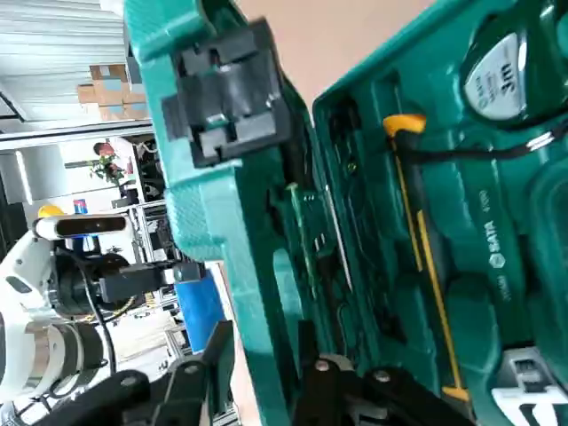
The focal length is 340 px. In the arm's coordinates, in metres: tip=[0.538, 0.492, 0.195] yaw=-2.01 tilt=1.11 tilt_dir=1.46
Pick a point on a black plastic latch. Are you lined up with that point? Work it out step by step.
Black plastic latch: at (229, 106)
Where the gripper would land if lowered vertically: (491, 250)
Gap right in the image ≈ -0.007 m
Gap up in the image ≈ 0.099 m
Image right, in the arm's axes = (cos(yaw), sin(yaw)) = (cos(-2.01), sin(-2.01)) = (-0.425, -0.905)
Image up, in the arm's axes = (-sin(yaw), cos(yaw)) = (0.905, -0.425)
Move = gap right × image right + gap up × image up = -0.007 × (-0.425, -0.905) + 0.099 × (0.905, -0.425) = (0.093, -0.036) m
New position = tip + move = (0.538, 0.492) + (0.093, -0.036) = (0.631, 0.456) m
Length of the move = √(0.093² + (-0.036)²) = 0.100 m
Lined up (within 0.02 m)? 0.100 ≥ 0.02, so no
